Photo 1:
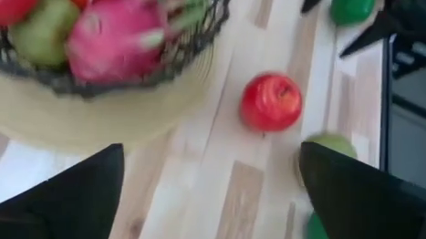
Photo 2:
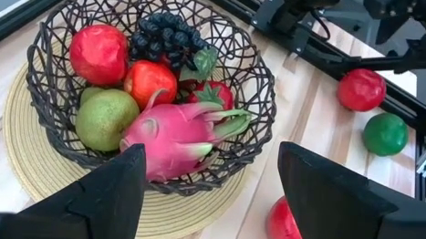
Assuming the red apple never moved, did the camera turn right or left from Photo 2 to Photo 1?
left

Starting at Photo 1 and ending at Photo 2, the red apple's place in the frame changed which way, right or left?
left

